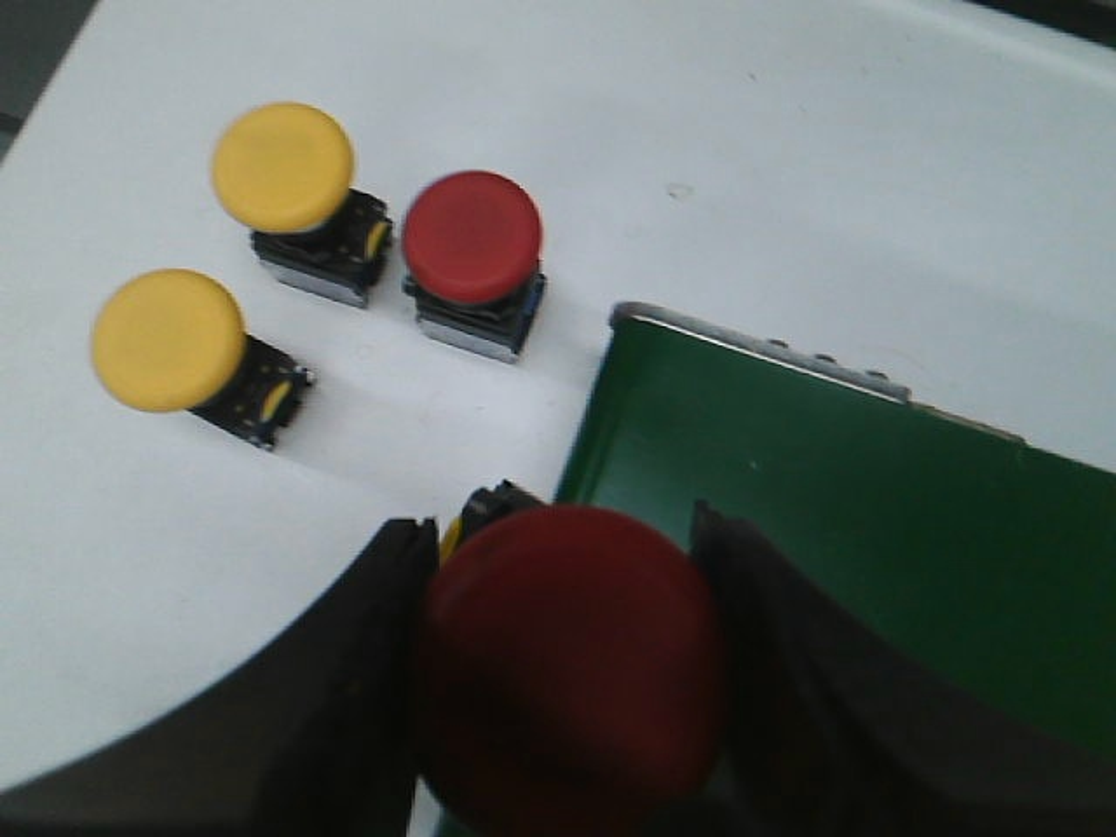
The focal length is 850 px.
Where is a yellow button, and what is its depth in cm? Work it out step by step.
Location: (283, 170)
Edges: (211, 168), (354, 168)
Size in the image = 354 - 211 = 143 px
Actual size ≈ 3.8 cm
Depth = focal length · actual size / size in the image = 850 · 3.8 / 143 = 22.6 cm
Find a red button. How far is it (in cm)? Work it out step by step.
Location: (571, 663)
Edges: (410, 671), (724, 671)
Size in the image = 724 - 410 = 314 px
Actual size ≈ 3.7 cm
Depth = focal length · actual size / size in the image = 850 · 3.7 / 314 = 10.0 cm
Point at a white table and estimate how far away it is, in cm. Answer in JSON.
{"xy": [733, 157], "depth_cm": 31.9}
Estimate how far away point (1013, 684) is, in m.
0.212
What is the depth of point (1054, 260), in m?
0.313
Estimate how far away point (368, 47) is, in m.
0.325
